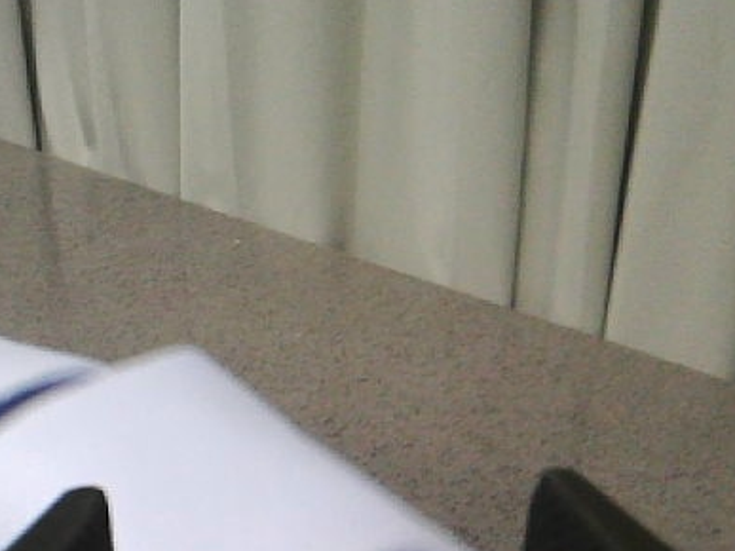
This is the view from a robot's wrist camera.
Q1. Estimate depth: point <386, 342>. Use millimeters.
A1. 664 mm, roughly.

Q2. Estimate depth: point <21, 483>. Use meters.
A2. Maybe 0.241 m.

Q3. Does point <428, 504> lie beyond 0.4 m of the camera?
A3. Yes.

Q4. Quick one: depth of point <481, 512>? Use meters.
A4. Point <481, 512> sits about 0.501 m away.

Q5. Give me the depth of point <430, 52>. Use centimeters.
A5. 69.2 cm.

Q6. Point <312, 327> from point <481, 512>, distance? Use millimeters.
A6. It's about 224 mm.

